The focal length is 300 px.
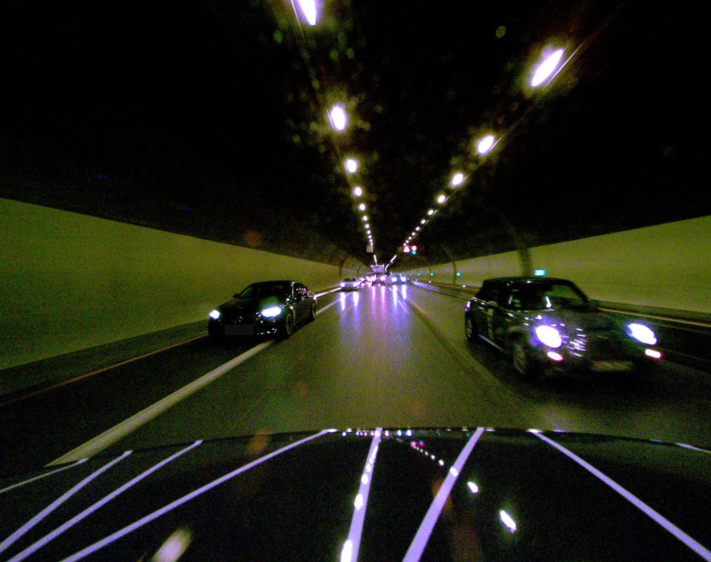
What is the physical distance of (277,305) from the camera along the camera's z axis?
8123mm

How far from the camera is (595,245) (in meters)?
12.9

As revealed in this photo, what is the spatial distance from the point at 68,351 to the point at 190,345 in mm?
2262

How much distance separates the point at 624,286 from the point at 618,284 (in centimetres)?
34

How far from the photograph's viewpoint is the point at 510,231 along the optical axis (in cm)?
1998

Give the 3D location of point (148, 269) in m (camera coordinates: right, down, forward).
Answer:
(-5.95, -0.33, 9.32)

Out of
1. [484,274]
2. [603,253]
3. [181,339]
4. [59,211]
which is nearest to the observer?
[59,211]

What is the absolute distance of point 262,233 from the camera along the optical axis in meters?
16.2

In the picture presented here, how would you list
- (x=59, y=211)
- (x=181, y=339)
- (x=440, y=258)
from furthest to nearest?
1. (x=440, y=258)
2. (x=181, y=339)
3. (x=59, y=211)

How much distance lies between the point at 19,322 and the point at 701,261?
17226 millimetres

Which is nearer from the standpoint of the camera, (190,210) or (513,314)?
(513,314)

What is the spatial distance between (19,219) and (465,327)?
9032 millimetres

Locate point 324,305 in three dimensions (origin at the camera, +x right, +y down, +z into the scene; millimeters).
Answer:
(-1639, 1377, 17264)

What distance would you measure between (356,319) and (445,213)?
748 inches

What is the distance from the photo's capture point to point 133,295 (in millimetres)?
8719

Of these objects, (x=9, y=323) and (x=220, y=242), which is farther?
(x=220, y=242)

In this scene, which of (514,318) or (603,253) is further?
(603,253)

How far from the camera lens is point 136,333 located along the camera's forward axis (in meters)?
8.51

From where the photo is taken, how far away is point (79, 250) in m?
7.26

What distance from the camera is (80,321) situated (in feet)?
23.7

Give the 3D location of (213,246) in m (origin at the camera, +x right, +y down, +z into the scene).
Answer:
(-5.53, -1.37, 12.40)

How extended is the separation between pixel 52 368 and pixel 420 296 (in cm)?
1760

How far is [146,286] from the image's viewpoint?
30.2 feet
